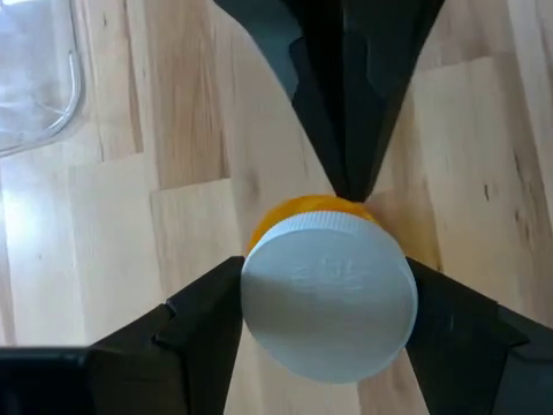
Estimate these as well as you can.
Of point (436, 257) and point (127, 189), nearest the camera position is point (436, 257).
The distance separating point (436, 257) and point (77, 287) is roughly 7 inches.
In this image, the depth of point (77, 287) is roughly 8 inches.
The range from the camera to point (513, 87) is 6 inches.
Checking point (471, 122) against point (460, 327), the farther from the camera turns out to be point (471, 122).
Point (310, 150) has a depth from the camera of 7 inches.
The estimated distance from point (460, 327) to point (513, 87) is 5 inches.
